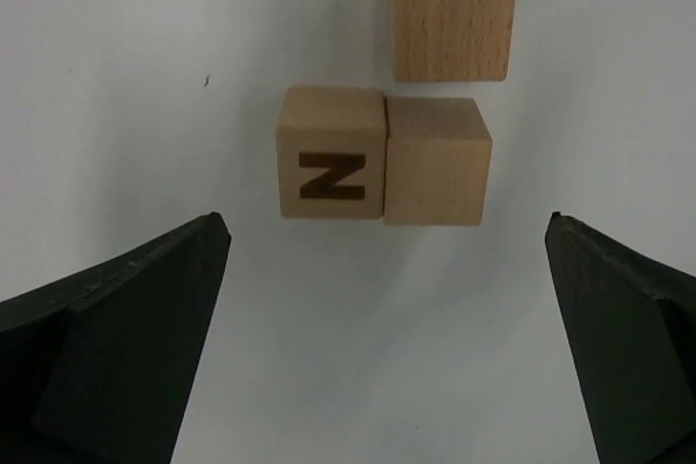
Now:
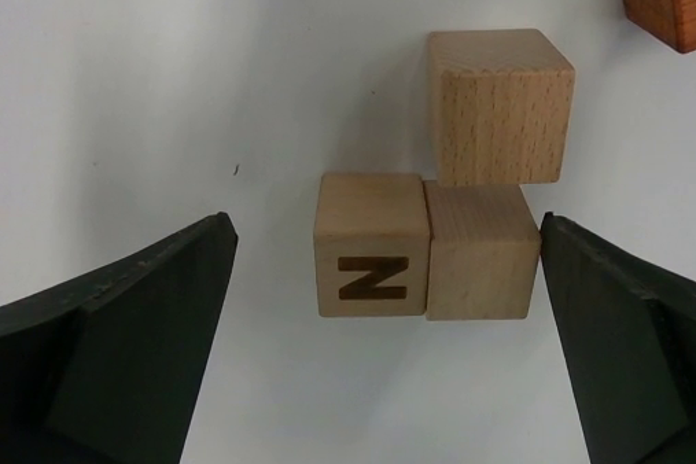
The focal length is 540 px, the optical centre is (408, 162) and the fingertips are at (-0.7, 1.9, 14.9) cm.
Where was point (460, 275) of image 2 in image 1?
[416, 175]
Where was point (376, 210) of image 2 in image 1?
[337, 113]
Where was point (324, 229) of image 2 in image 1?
[286, 124]
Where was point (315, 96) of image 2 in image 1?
[282, 7]
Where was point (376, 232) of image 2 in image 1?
[335, 128]
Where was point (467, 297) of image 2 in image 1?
[423, 199]
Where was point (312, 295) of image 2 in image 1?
[275, 198]
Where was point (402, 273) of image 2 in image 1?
[360, 172]
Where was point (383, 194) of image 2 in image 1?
[345, 102]
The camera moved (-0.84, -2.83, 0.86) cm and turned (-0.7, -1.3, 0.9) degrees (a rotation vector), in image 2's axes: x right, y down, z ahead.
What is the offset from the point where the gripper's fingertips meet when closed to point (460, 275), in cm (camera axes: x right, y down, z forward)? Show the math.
In image 1: (416, 175)
Lens distortion: small
Without the rotation = (416, 175) rotated by (0.7, 1.3, -0.9) degrees = (428, 168)
Parallax in y = 168 − 275 = -107 px
Pixels from centre = 168 − 162 = 6 px
Depth = (focal length × move down − pixels from centre × move ahead) / parallax = (540 × (-2.83) − 6 × 0.86) / (-107) = (-1528.2 − 5.16) / (-107) = -1533.36 / (-107) = 14.3 cm
Right of the camera = (x − centre x) × depth / focal length = (460 − 408) × 14.3 / 540 = 1.4 cm
Down from the camera = (y − centre y) × depth / focal length = (275 − 162) × 14.3 / 540 = 3.0 cm
Offset = (right, down, depth) − fingertips = (1.4, 3.0, 14.3) − (-0.7, 1.9, 14.9) = (2.1, 1.1, -0.6) cm
Is that point where the fingertips would close? maybe
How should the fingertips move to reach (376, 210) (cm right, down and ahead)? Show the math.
In image 1: (337, 113)
Lens distortion: small
Without the rotation = (337, 113) rotated by (0.7, 1.3, -0.9) degrees = (349, 108)
Parallax in y = 108 − 210 = -102 px
Pixels from centre = 108 − 162 = -54 px
Depth = (focal length × move down − pixels from centre × move ahead) / parallax = (540 × (-2.83) − (-54) × 0.86) / (-102) = (-1528.2 − (-46.44)) / (-102) = -1481.76 / (-102) = 14.5 cm
Right of the camera = (x − centre x) × depth / focal length = (376 − 408) × 14.5 / 540 = -0.9 cm
Down from the camera = (y − centre y) × depth / focal length = (210 − 162) × 14.5 / 540 = 1.3 cm
Offset = (right, down, depth) − fingertips = (-0.9, 1.3, 14.5) − (-0.7, 1.9, 14.9) = (-0.2, -0.6, -0.4) cm
Is that point where the fingertips would close? yes
